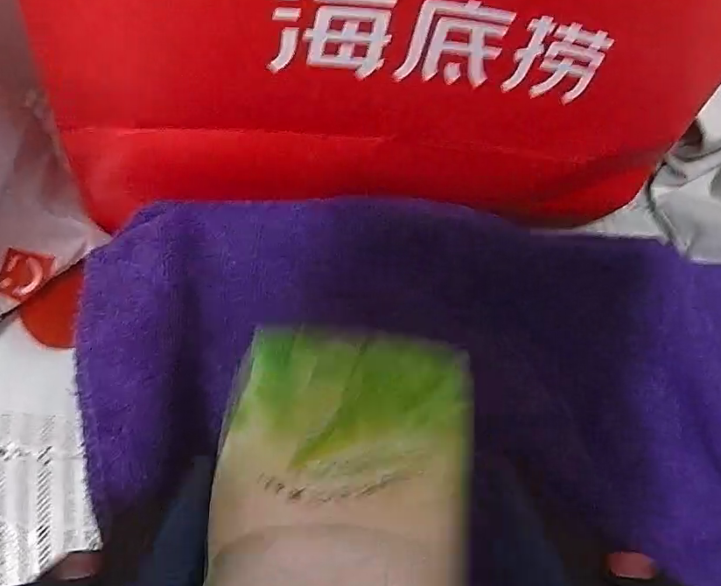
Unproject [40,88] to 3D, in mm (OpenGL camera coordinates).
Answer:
(-103, 68, -144)

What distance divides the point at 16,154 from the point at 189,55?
0.253 ft

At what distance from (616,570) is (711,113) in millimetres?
205

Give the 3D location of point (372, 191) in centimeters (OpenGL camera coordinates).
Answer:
(0.4, 3.4, -17.8)

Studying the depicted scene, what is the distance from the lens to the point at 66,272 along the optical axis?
17.2 cm

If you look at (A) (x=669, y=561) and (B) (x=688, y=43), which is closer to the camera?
(B) (x=688, y=43)

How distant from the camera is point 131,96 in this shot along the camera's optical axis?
13.4 cm

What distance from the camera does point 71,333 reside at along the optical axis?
0.162 meters

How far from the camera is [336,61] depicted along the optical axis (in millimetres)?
133

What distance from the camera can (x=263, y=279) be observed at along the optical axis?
153mm

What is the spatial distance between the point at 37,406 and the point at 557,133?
7.55 inches

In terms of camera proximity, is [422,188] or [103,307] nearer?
[103,307]

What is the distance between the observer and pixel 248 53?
0.420ft

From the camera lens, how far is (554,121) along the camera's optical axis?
0.526ft

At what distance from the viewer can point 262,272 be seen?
153mm

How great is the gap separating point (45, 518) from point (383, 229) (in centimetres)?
13.8

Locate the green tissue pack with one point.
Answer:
(341, 493)

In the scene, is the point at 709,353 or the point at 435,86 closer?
the point at 435,86

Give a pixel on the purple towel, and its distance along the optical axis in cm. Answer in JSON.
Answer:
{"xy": [582, 380], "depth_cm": 17.7}
